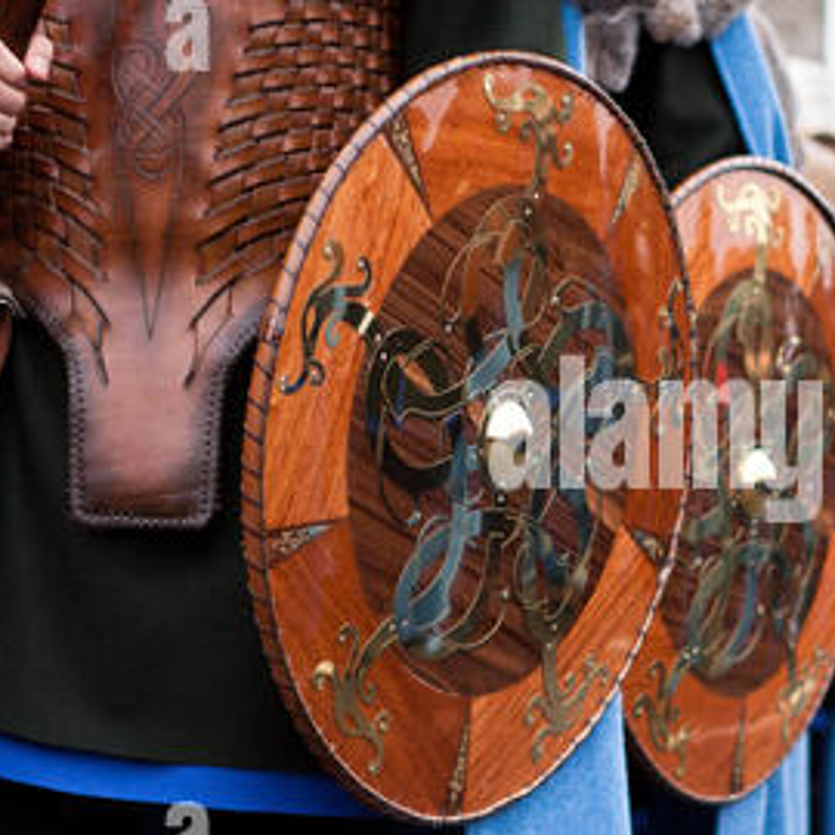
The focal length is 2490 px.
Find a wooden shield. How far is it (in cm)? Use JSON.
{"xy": [437, 422], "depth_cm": 206.0}
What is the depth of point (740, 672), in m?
2.55
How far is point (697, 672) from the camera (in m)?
2.49
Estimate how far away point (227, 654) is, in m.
2.08
